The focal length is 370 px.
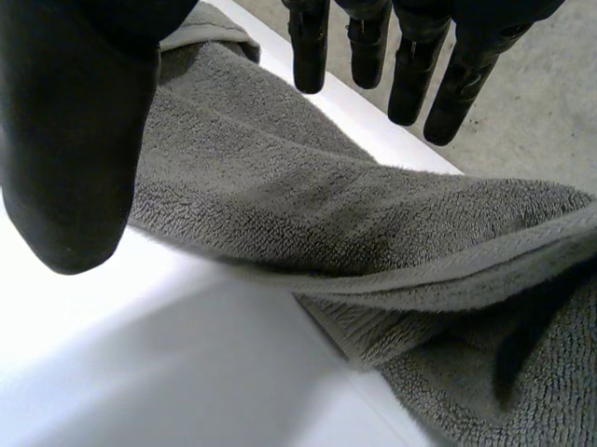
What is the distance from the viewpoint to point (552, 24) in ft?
1.706

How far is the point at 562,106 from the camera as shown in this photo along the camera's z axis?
0.535 meters

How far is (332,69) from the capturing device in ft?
2.394

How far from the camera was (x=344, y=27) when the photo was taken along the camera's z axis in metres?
0.697

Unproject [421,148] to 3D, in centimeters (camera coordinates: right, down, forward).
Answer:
(21.6, -12.4, 62.9)

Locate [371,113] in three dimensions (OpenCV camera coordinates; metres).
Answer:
(0.135, -0.191, 0.651)

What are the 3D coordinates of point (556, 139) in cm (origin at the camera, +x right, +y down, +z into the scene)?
(39.3, -12.3, 54.8)

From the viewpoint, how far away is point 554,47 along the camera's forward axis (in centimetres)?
52.4

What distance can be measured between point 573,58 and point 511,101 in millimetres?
89

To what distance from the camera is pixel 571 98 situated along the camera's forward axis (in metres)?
0.526

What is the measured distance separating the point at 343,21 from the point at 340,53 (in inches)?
2.21

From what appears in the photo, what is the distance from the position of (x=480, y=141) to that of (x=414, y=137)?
0.108 metres

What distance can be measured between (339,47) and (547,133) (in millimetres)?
395

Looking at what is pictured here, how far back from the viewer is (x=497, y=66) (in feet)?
1.870

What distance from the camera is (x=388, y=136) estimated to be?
595 mm

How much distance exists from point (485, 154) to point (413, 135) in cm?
12.4

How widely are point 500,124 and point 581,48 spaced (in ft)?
0.441

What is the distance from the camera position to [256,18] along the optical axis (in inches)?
31.61
